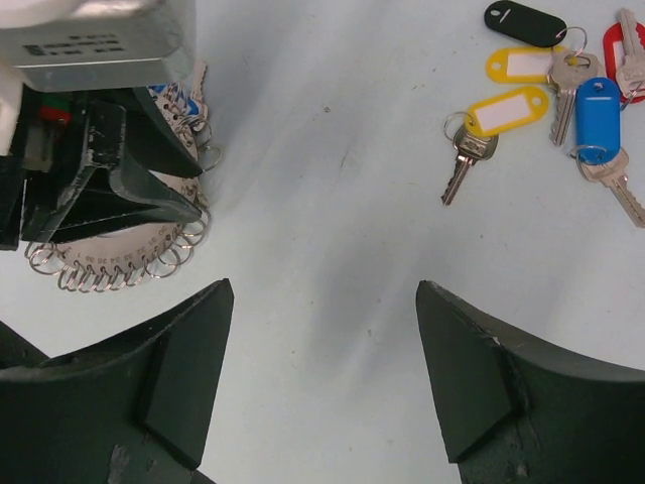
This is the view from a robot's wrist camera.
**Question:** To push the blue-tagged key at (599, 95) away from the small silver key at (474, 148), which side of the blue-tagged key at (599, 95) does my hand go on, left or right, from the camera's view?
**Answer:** left

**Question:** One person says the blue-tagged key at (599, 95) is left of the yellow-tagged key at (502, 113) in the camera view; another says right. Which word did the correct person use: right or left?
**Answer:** right

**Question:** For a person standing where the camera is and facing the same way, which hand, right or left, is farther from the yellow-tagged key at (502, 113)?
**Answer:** left

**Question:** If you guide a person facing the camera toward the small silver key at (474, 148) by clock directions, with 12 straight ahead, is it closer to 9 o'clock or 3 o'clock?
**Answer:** 9 o'clock

